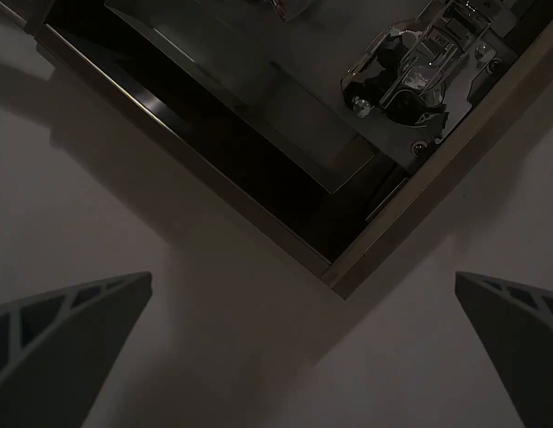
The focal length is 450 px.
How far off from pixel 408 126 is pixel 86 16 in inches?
9.49

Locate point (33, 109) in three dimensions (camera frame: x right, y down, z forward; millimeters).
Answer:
(-219, -90, 389)

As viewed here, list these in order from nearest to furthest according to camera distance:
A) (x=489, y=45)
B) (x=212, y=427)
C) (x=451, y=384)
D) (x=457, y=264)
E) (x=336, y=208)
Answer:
1. (x=489, y=45)
2. (x=336, y=208)
3. (x=457, y=264)
4. (x=451, y=384)
5. (x=212, y=427)

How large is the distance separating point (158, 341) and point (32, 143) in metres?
0.217

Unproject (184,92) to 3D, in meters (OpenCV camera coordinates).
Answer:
(-0.066, -0.084, 0.310)

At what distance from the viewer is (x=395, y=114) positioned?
0.881 ft

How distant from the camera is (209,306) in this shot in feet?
1.339

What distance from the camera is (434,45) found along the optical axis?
0.822ft

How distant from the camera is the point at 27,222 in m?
0.428

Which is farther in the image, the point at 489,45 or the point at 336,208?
the point at 336,208

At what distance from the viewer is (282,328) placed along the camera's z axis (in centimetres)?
39.8

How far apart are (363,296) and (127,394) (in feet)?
0.876

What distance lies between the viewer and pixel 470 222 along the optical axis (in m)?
0.331

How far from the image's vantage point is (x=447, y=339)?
367 millimetres

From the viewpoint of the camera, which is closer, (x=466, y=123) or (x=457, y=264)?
(x=466, y=123)

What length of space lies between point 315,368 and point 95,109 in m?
0.295

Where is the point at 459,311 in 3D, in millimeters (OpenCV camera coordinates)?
(146, 81, 357)

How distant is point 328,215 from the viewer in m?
0.307

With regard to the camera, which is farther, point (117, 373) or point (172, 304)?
point (117, 373)

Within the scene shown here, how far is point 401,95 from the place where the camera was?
0.866 ft

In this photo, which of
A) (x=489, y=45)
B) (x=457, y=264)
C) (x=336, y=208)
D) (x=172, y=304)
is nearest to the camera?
(x=489, y=45)

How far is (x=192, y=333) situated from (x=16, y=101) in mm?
265

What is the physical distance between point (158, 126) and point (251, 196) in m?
0.081
